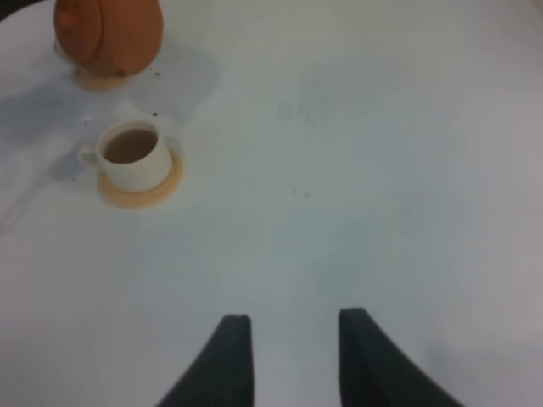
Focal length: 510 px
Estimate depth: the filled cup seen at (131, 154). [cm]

Roughly 47.3 cm.

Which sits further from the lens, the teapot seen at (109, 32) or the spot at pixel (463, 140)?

The spot at pixel (463, 140).

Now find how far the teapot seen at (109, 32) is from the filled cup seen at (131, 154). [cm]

Roughly 11.3 cm.

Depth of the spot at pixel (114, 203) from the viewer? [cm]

Roughly 47.0 cm.

